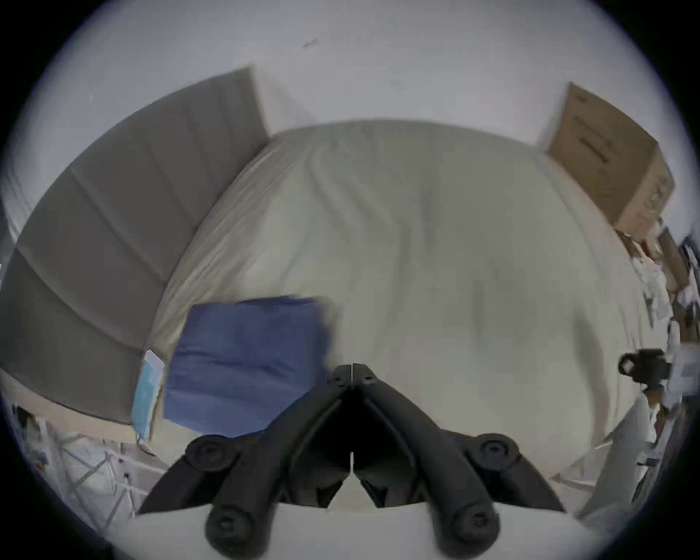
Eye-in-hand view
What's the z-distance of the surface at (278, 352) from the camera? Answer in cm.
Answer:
~23.4 centimeters
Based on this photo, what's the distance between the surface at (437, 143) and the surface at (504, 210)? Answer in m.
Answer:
~0.370 meters
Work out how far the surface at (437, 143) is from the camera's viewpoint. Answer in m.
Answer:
~0.574 meters
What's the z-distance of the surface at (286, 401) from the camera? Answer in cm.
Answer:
~19.2 centimeters
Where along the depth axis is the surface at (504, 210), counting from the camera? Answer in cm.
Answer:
~38.0 centimeters
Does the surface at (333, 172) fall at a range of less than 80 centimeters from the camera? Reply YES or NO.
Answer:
YES
